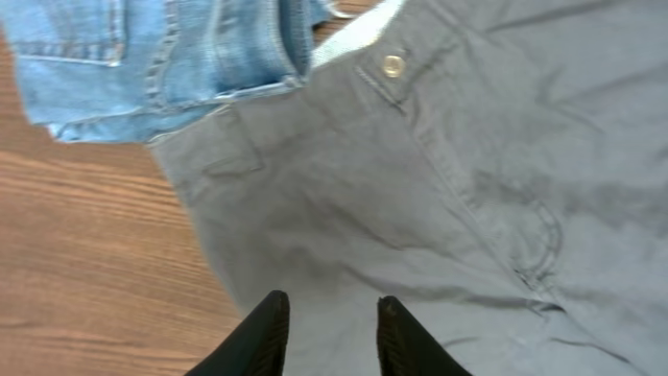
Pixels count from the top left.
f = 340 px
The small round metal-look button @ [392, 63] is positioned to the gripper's right.
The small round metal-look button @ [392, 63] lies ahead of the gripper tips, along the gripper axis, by 19.6 cm.
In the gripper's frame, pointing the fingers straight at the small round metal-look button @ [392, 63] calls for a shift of 4.3 cm to the right and 4.5 cm up.
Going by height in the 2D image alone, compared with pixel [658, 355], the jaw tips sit higher.
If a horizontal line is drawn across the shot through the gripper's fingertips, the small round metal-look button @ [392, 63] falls above it.
